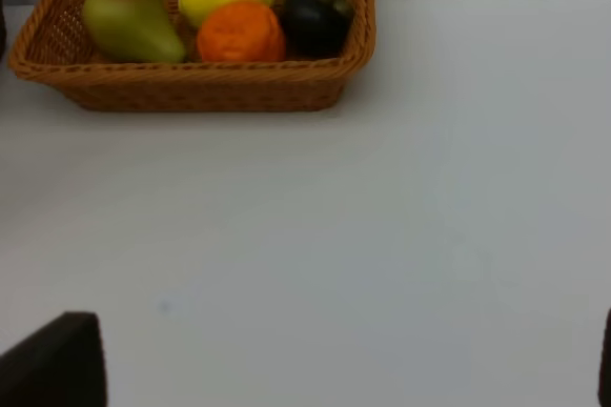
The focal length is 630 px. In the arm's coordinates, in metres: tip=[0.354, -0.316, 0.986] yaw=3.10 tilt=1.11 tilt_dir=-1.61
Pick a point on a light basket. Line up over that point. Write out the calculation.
Light basket: pixel (200, 94)
Going straight down, the gripper lands: below the picture
Gap right in the picture ≈ -0.115 m
Gap up in the picture ≈ 0.343 m
Picture right, in the arm's axes = (cos(yaw), sin(yaw)) = (cos(3.10), sin(3.10)) = (-0.999, 0.042)
Picture up, in the arm's axes = (-sin(yaw), cos(yaw)) = (-0.042, -0.999)
Move = gap right * picture right + gap up * picture up = -0.115 * (-0.999, 0.042) + 0.343 * (-0.042, -0.999) = (0.100, -0.347) m
Goal = tip + move = (0.354, -0.316) + (0.100, -0.347) = (0.454, -0.663) m
Distance to move = sqrt(0.100^2 + (-0.347)^2) = 0.361 m
Lined up before moving (within 0.02 m)? 0.361 >= 0.02, so no
